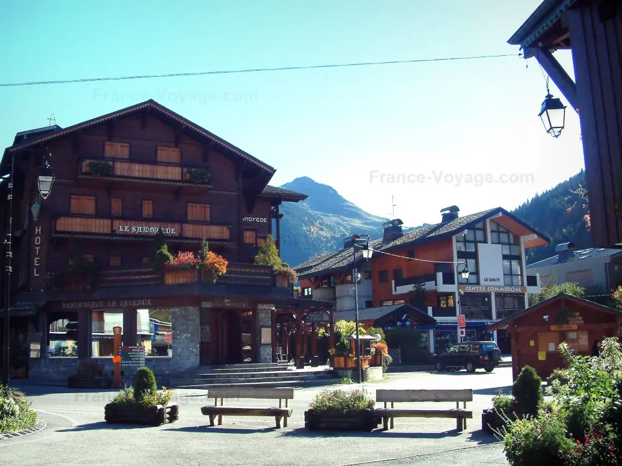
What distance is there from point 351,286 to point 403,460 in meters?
46.9

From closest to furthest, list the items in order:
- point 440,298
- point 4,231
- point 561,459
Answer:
point 561,459
point 4,231
point 440,298

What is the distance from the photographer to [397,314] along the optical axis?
153 ft

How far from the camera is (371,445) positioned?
12.9m

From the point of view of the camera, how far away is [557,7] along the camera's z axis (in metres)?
10.7

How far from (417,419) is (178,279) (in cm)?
1645

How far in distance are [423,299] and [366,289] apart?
23.4ft

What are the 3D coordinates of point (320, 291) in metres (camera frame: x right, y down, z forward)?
(0.76, 4.96, 61.62)

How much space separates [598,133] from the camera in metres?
10.2

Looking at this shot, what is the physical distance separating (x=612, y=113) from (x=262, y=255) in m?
25.5

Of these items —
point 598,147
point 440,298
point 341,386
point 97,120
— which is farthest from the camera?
point 440,298

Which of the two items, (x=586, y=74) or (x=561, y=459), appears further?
(x=586, y=74)

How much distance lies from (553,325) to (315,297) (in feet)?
123

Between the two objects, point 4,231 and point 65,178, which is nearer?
point 65,178

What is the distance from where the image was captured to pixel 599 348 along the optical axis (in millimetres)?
23203

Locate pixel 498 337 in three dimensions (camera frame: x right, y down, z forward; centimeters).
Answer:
(1454, 813, 5662)

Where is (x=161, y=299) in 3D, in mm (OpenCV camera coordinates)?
(-6401, 2834, 31250)

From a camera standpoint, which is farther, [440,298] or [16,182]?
[440,298]

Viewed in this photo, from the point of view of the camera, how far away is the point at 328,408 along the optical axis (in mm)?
14859

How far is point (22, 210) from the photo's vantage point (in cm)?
3734

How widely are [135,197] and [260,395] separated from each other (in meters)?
22.9

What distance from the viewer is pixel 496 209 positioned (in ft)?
184

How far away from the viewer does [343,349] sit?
103 feet
